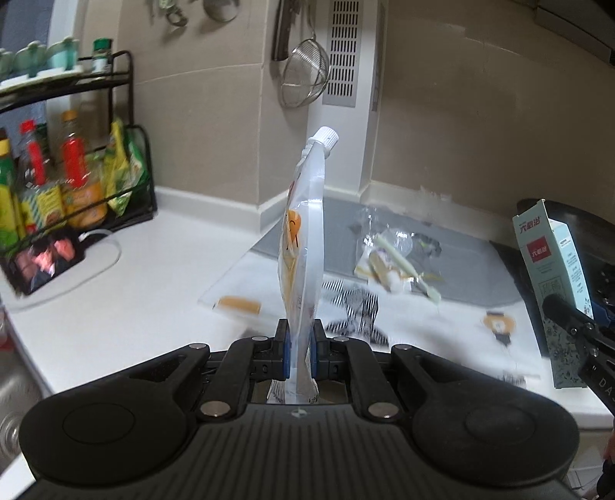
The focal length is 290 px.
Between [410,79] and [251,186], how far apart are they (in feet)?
1.723

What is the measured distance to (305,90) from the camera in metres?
0.532

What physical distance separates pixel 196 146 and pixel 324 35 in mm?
401

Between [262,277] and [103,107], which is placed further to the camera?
[103,107]

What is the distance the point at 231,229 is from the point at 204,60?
1.180 feet

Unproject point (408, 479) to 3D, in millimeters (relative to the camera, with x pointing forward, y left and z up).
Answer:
(37, -20, -41)

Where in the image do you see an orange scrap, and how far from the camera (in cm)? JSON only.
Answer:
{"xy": [238, 305], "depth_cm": 36.8}

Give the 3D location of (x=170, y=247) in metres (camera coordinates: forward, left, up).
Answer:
(0.514, 0.250, 0.016)

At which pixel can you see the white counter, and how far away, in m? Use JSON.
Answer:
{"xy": [135, 292], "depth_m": 0.391}

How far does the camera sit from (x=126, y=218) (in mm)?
569

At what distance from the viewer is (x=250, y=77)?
433 millimetres

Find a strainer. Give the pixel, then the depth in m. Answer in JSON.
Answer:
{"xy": [306, 77], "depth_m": 0.497}

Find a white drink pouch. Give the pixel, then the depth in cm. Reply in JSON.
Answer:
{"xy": [304, 239], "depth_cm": 12.9}

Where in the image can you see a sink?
(15, 385)

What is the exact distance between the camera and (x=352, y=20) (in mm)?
489

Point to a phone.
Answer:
(46,258)

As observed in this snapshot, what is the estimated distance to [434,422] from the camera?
5.1 centimetres

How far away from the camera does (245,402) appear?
0.212 feet

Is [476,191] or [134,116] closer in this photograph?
[134,116]

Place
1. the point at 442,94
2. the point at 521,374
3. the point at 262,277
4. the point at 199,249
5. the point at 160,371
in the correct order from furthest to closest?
the point at 442,94
the point at 199,249
the point at 262,277
the point at 521,374
the point at 160,371

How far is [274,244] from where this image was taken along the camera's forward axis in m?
0.519

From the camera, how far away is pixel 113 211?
545 millimetres

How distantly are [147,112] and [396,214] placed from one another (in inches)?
25.48
